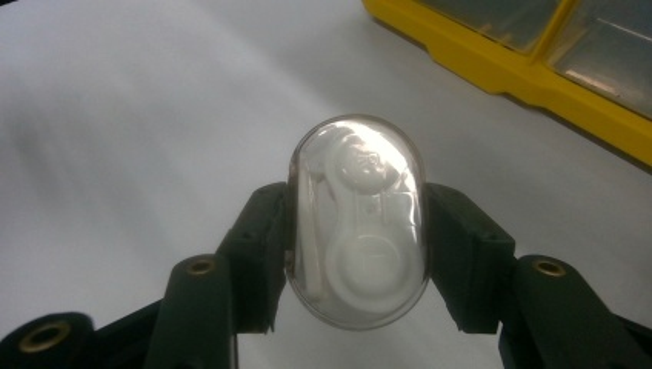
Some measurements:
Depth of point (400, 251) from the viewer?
7.8 cm
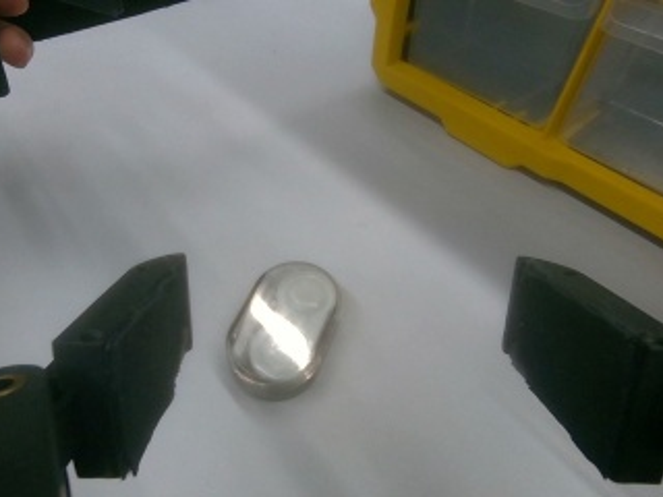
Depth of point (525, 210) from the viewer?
26.9 cm
